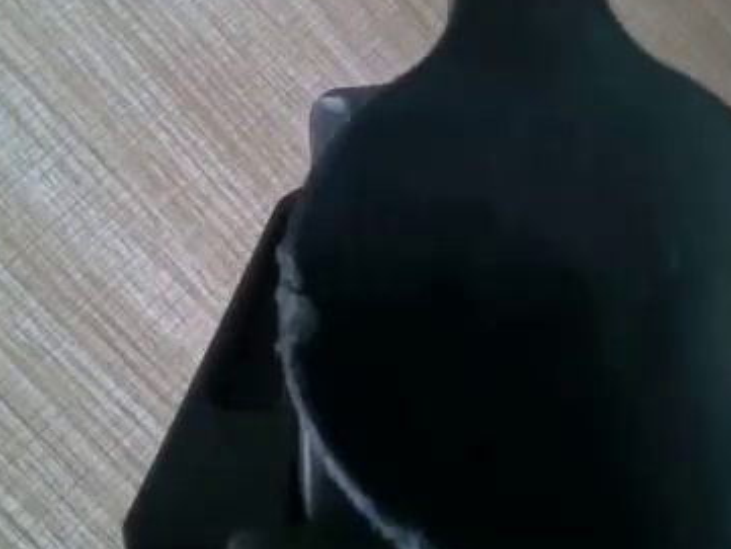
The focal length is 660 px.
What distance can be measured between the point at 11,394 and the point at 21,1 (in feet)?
0.33

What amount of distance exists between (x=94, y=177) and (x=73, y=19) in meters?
0.04

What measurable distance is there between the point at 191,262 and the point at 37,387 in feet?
0.16

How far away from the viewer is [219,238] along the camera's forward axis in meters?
0.17

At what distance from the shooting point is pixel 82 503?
170mm

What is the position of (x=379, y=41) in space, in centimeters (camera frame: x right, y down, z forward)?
(0.4, -6.5, 18.0)

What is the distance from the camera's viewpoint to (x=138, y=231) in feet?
0.56

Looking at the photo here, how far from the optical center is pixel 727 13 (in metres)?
0.19

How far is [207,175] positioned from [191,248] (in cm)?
2.0

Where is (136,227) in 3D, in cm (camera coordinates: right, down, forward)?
(-5.9, -1.2, 17.1)

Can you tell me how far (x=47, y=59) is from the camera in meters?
0.17

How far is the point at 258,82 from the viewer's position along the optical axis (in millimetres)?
175

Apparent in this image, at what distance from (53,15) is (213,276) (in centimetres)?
8.0

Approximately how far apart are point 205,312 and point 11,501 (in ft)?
0.22

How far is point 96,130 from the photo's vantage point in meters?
0.17

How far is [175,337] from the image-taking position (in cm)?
17.2

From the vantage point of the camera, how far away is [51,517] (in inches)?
6.65

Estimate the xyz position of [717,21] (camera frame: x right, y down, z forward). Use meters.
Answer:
(0.106, -0.076, 0.193)
